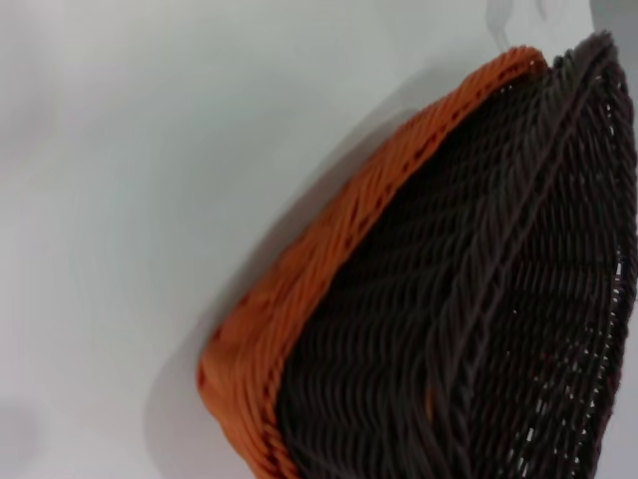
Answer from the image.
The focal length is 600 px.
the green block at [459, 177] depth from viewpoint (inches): not in frame
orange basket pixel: [299, 288]
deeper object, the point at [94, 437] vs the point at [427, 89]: point at [427, 89]
